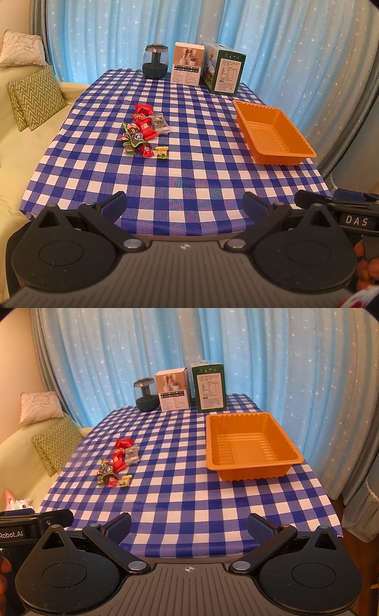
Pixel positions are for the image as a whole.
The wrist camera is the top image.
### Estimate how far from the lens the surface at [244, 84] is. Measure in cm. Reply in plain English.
Looks like 94.4 cm.

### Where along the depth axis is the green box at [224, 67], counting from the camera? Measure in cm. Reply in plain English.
The camera is 67.0 cm from the green box at [224, 67].

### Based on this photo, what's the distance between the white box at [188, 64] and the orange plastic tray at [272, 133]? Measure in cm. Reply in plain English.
Estimated: 46.5 cm.

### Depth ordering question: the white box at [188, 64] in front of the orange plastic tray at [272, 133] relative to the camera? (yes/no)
no

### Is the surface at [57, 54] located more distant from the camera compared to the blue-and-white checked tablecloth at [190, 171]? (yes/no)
yes

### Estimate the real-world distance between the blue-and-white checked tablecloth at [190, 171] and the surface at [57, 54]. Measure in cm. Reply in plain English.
That's roughly 151.3 cm.

